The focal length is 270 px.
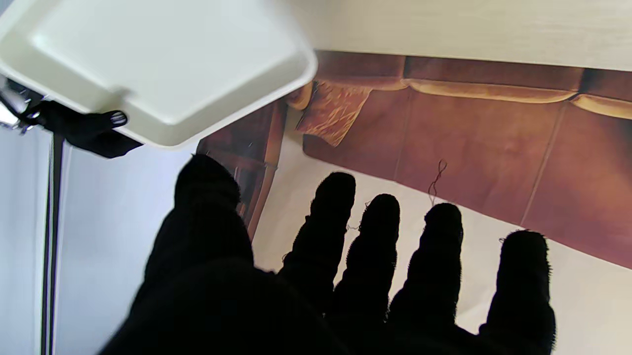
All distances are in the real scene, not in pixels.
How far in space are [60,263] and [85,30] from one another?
0.913m

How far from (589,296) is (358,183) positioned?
1.864ft

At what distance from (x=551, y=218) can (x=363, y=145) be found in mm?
484

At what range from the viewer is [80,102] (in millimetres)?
351

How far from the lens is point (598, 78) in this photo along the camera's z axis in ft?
1.613

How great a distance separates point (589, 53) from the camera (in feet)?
1.277

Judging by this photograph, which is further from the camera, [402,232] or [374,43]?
[402,232]

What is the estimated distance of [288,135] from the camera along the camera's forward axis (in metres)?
1.030

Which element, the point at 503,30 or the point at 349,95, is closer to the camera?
the point at 503,30

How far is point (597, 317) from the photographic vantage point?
0.502 metres

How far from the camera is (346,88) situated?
86.5cm

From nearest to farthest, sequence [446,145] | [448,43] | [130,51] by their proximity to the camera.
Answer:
[130,51] < [448,43] < [446,145]

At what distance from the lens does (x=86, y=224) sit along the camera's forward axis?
2.934 ft

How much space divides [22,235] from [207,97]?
82.1cm

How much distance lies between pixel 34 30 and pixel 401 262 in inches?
32.79

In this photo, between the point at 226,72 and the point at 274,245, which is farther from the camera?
the point at 274,245

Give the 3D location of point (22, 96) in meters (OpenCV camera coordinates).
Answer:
(-0.382, -0.103, 0.334)

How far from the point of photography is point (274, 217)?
1038 mm

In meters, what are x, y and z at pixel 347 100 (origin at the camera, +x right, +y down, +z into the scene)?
(0.078, -0.250, 0.866)

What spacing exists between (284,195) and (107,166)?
601mm

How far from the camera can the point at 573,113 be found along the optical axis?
20.59 inches

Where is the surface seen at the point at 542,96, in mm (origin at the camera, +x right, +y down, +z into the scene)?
(453, -169, 551)

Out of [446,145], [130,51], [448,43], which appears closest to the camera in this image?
[130,51]
